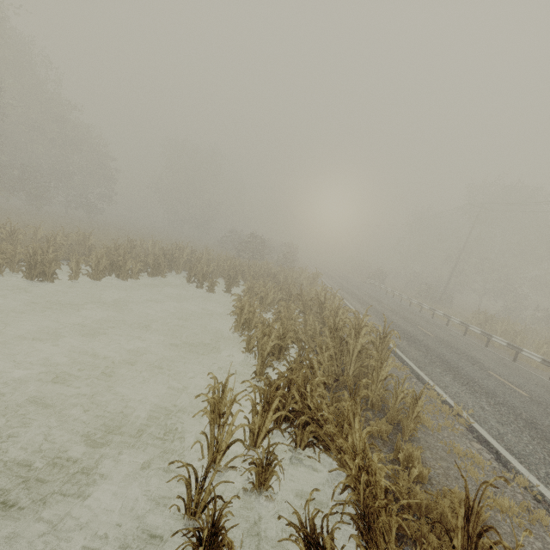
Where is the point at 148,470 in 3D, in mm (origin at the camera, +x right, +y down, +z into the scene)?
(-2204, 3399, 4781)

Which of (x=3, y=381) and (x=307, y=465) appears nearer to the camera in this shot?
(x=307, y=465)

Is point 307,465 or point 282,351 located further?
point 282,351

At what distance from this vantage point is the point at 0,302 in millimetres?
9656

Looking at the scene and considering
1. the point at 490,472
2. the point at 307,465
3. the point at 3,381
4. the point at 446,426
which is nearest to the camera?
the point at 307,465

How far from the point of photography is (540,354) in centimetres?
1465

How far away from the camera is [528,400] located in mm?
9109

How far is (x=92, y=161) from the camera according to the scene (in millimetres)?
33688

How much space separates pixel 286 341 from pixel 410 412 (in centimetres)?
397

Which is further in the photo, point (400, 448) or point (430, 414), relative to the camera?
point (430, 414)

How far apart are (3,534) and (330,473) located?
486 cm

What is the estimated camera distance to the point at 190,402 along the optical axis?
6797mm

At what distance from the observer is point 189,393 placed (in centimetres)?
716

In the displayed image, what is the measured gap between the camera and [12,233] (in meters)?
12.3

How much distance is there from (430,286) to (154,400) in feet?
113

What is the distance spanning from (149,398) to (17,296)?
791 cm

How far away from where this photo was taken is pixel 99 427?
5.44m

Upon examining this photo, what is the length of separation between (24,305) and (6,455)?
291 inches

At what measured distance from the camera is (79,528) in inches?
147

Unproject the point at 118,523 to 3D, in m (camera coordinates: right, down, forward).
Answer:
(-2.22, 3.52, 3.89)

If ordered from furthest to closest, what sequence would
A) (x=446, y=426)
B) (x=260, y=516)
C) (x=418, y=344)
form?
(x=418, y=344), (x=446, y=426), (x=260, y=516)
